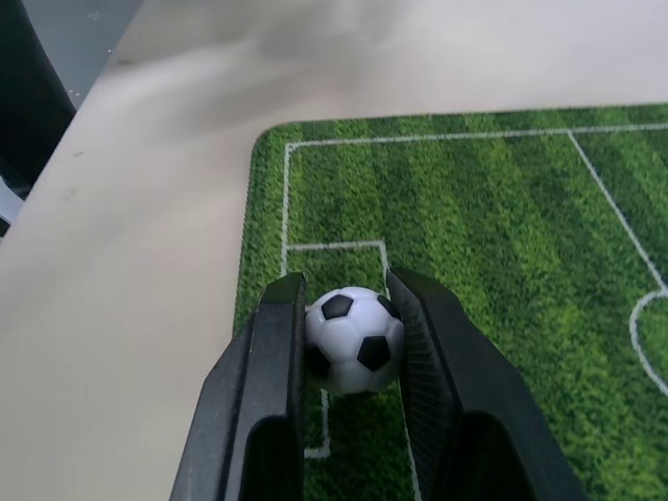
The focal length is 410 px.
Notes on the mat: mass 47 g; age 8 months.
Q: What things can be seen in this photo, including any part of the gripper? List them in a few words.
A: Toy ball, green mat, pale surface, black gripper fingers
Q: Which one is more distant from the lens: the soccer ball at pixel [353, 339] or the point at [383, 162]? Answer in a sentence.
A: The point at [383, 162] sits farther back.
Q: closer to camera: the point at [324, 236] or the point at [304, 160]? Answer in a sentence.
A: I'd say the point at [324, 236].
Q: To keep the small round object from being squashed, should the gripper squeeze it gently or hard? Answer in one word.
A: Gently
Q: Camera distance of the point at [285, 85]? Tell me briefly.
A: Somewhere near 0.189 meters.
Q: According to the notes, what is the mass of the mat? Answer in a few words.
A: 47 g
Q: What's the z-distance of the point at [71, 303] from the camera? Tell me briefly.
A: Maybe 0.130 meters.
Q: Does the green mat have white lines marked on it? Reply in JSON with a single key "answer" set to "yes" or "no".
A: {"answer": "yes"}
